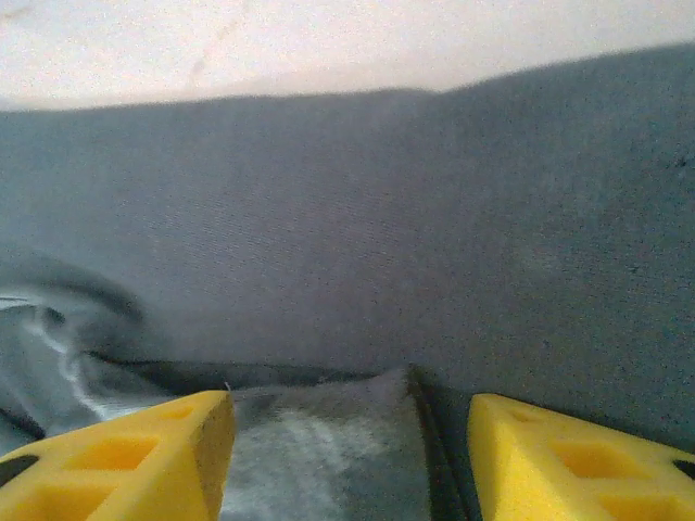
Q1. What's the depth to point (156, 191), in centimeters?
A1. Depth: 16.3 centimeters.

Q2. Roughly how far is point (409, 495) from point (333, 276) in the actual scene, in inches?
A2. They're about 2.2 inches apart.

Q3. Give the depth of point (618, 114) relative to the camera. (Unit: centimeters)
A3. It's 7.8 centimeters away.

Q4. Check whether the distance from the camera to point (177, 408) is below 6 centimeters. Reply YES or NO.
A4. NO

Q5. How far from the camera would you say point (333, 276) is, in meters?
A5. I'd estimate 0.118 meters.

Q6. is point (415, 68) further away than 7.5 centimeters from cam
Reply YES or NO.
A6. YES

